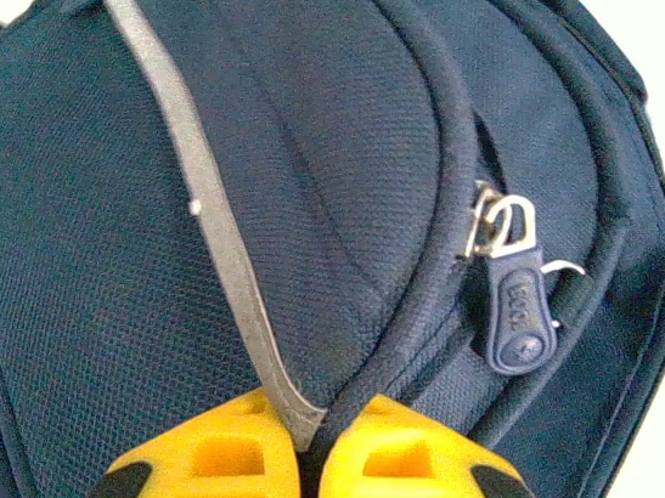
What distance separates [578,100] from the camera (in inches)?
5.04

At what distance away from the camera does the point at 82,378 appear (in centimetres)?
12.2

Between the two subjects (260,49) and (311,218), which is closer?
(311,218)

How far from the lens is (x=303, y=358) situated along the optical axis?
0.080 metres

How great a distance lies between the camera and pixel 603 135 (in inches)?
4.92

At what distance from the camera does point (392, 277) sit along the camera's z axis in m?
0.079

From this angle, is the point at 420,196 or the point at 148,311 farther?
the point at 148,311

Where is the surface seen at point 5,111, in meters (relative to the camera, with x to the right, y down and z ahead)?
(-0.118, -0.050, 0.164)

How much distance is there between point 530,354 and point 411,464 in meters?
0.043

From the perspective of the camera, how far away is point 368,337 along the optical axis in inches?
3.01

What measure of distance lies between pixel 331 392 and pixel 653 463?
0.179 meters

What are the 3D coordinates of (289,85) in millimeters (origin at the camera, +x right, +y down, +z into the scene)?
(-10, -37, 107)

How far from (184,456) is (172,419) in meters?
0.049

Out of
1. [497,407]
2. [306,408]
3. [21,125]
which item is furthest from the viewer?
[21,125]

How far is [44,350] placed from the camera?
0.128 m

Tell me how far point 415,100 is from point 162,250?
0.078 metres

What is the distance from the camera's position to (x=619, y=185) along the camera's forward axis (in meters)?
0.123

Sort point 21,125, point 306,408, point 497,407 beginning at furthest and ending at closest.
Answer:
point 21,125 > point 497,407 > point 306,408

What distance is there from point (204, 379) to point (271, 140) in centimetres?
5.7

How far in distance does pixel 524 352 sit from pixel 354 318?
0.144 ft

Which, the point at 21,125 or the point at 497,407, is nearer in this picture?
the point at 497,407

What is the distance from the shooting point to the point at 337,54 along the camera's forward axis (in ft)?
0.342

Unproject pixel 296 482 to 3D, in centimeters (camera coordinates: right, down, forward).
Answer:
(-0.5, 3.0, 6.1)
